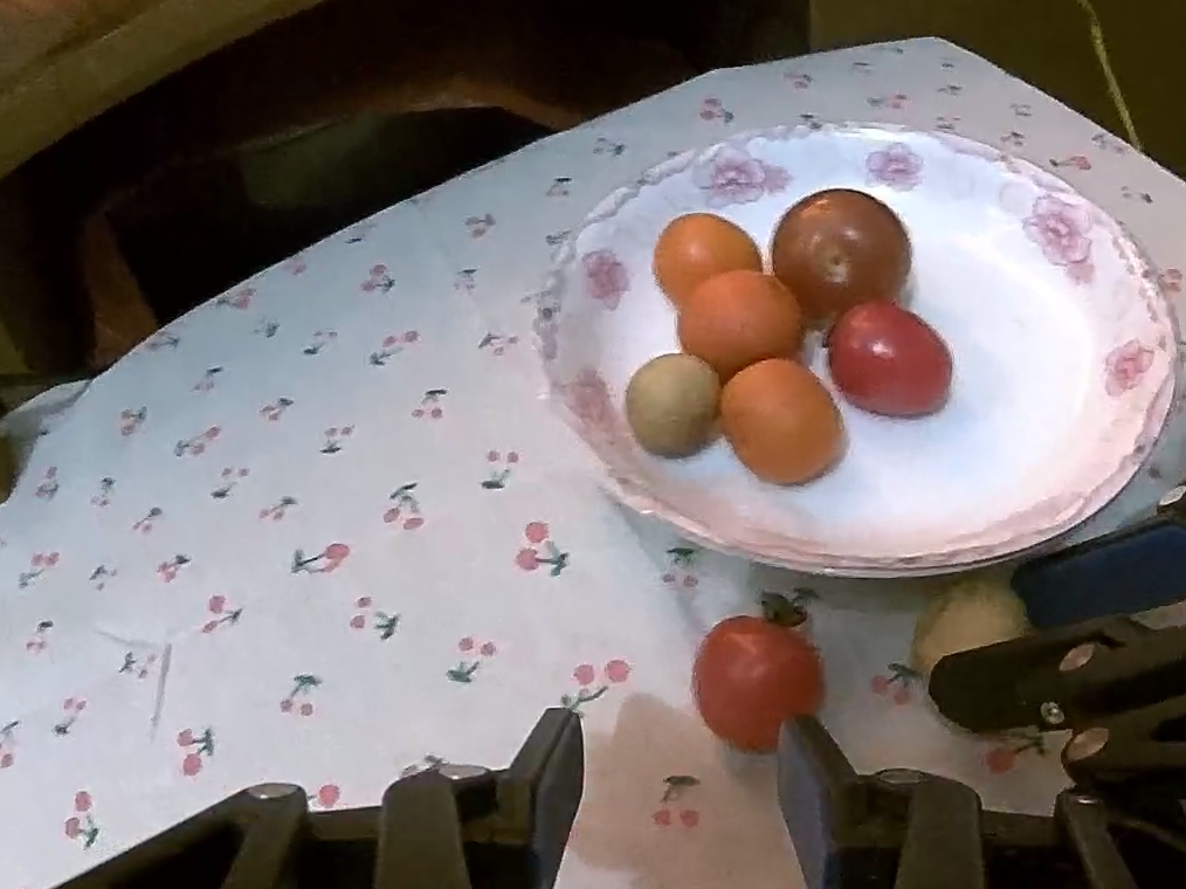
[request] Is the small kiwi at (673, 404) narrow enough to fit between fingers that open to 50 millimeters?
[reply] Yes.
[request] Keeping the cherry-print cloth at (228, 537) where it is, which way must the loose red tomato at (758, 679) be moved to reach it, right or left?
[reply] Left.
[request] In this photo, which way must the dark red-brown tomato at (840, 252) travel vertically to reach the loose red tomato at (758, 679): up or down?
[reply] Down.
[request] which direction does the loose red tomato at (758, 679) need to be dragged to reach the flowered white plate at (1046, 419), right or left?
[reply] Right.
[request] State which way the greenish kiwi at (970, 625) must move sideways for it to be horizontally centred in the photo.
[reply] Left.
